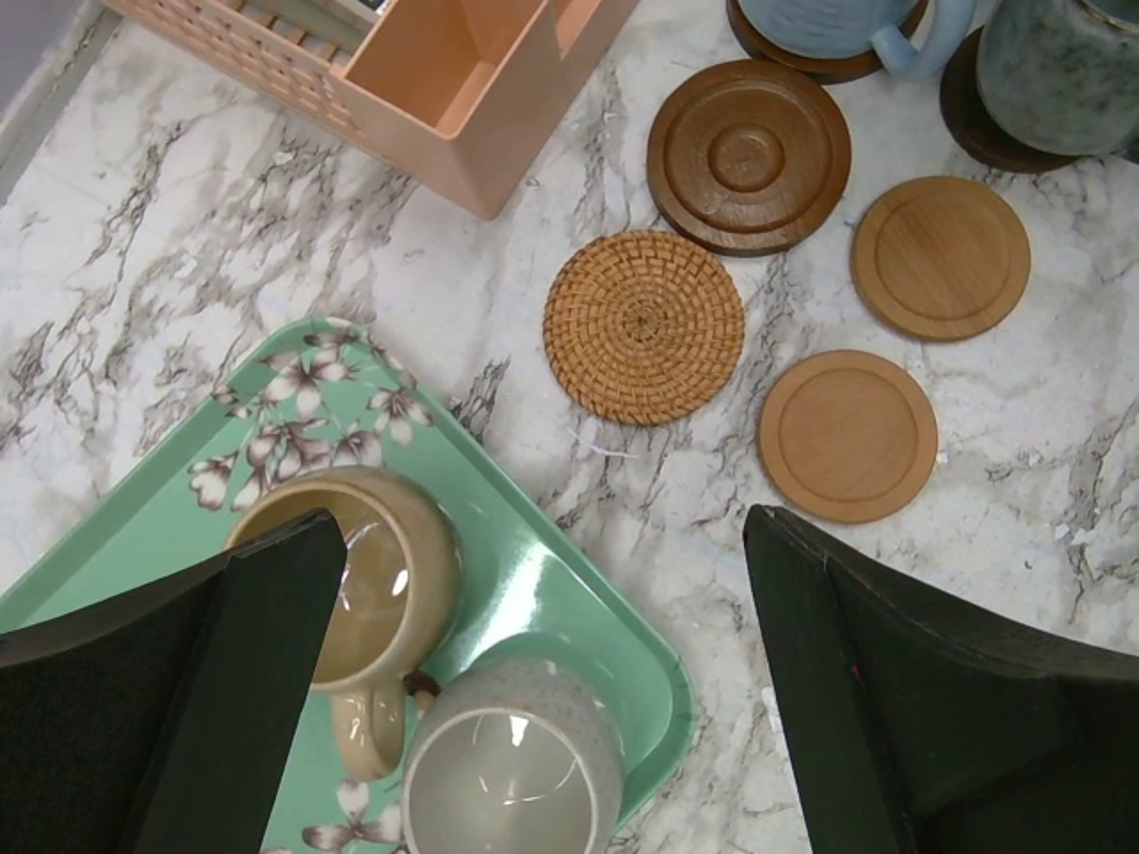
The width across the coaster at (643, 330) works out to 4.2 in.
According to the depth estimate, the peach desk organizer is 15.7 in from the camera.
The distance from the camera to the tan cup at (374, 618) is 14.0 in.
